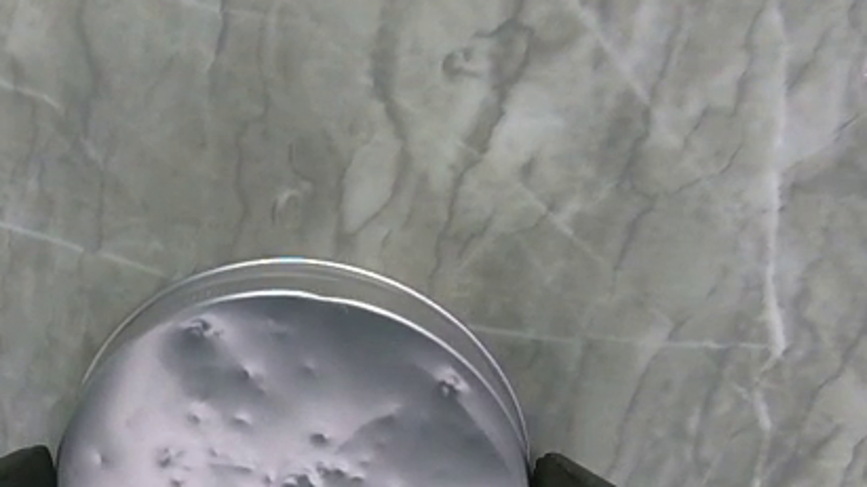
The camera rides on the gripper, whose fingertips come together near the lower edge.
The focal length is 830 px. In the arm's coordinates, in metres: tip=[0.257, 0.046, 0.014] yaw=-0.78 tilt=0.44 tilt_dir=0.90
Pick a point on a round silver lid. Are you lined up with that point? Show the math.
Round silver lid: at (294, 473)
Where the gripper would land: (284, 471)
Error right in the image ≈ 0.003 m
Error up in the image ≈ 0.007 m
Image right, in the arm's axes = (cos(yaw), sin(yaw)) = (cos(-0.78), sin(-0.78)) = (0.711, -0.703)
Image up, in the arm's axes = (-sin(yaw), cos(yaw)) = (0.703, 0.711)
Move = error right · image right + error up · image up = 0.003 · (0.711, -0.703) + 0.007 · (0.703, 0.711) = (0.007, 0.003) m
Target = tip + move = (0.257, 0.046) + (0.007, 0.003) = (0.264, 0.049) m
Distance to move = √(0.007² + 0.003²) = 0.008 m
Lined up (within 0.02 m)? 0.008 < 0.02, so yes
